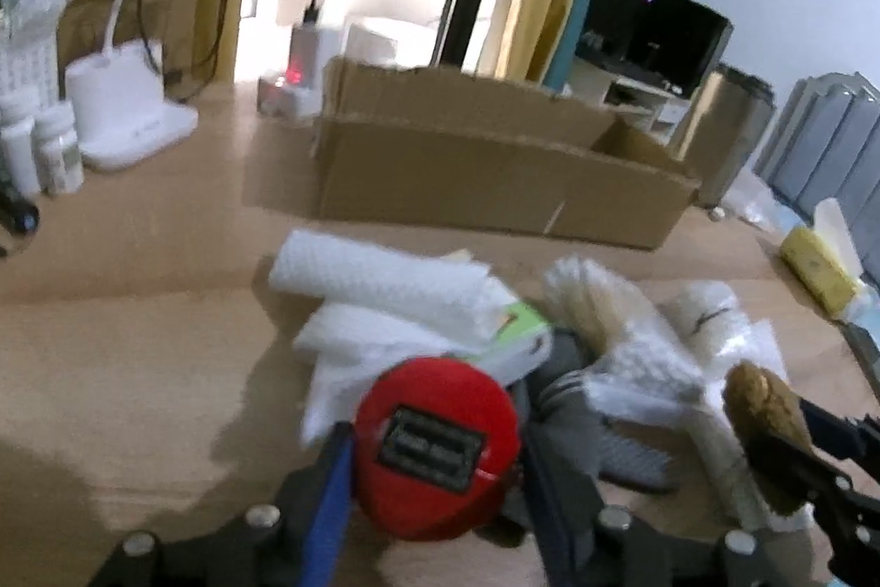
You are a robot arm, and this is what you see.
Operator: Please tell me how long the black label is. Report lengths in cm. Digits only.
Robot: 2.2
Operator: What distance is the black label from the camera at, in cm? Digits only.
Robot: 9.7
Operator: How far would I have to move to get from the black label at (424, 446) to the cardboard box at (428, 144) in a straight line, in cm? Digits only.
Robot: 16.0
